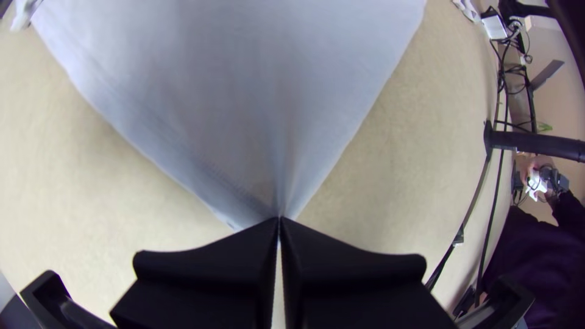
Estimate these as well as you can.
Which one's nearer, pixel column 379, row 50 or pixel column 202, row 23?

Pixel column 202, row 23

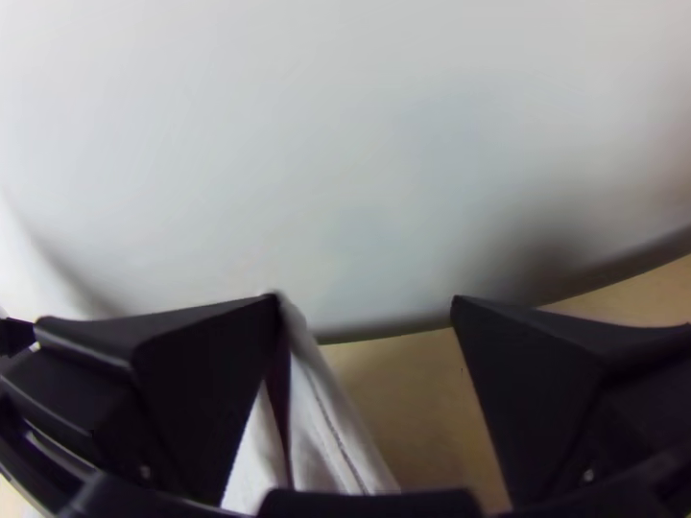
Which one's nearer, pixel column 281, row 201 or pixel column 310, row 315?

Pixel column 281, row 201

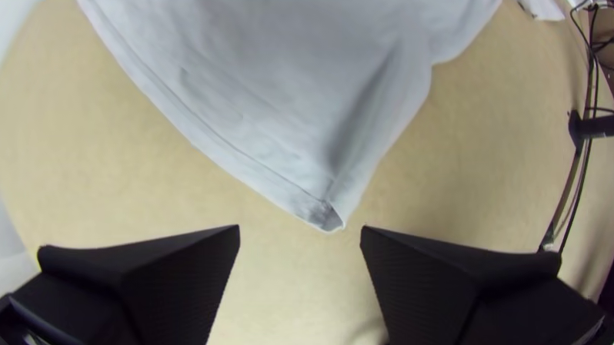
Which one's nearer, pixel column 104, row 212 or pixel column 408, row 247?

Pixel column 408, row 247

